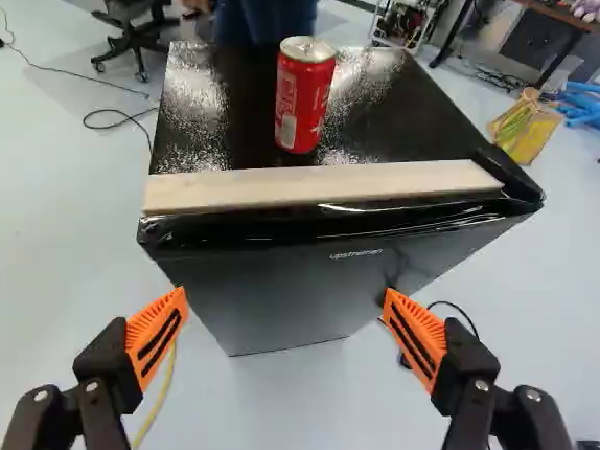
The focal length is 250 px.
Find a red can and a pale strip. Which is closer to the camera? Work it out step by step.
Red can: at (305, 92), depth ≈ 24.9 cm
Pale strip: at (316, 186), depth ≈ 28.5 cm
Depths: 24.9 < 28.5
Closer: red can
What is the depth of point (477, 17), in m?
2.334
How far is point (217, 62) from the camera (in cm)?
42.1
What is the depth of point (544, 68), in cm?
224.2
